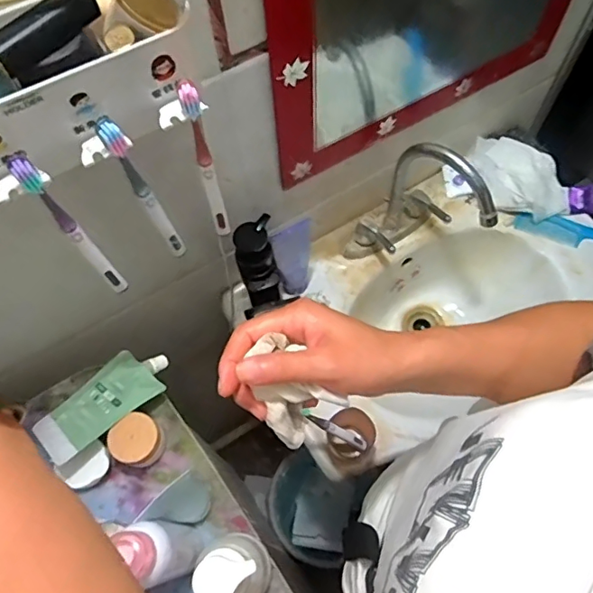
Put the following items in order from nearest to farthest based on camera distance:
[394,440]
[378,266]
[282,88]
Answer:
[282,88], [394,440], [378,266]

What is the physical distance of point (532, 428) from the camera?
0.952 ft

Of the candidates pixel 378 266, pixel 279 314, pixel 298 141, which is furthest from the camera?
pixel 378 266

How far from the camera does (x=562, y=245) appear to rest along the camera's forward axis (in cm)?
87.6

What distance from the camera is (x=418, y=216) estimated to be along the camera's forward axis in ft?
2.83

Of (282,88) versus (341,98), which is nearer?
(282,88)

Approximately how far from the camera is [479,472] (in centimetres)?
29.6

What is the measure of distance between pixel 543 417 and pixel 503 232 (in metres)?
0.66

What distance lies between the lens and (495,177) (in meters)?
0.89

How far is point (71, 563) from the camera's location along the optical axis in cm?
24.7

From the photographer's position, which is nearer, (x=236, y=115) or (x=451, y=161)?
(x=236, y=115)

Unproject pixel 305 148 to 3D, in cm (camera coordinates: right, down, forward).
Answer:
(1.2, -19.0, 66.0)

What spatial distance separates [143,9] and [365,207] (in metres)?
0.57

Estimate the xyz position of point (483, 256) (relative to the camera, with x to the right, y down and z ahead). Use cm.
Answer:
(33.2, -7.1, 90.7)

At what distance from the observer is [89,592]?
0.25m

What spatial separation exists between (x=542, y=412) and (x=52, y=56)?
382 millimetres

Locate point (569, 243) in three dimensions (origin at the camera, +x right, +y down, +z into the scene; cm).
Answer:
(46.8, -9.2, 87.4)

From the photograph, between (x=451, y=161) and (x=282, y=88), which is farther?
(x=451, y=161)

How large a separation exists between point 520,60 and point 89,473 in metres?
0.82

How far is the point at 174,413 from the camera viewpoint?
2.101 feet

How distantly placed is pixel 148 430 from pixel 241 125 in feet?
1.17

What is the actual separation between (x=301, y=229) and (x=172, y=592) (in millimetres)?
455

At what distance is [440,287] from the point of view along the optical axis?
3.136 feet
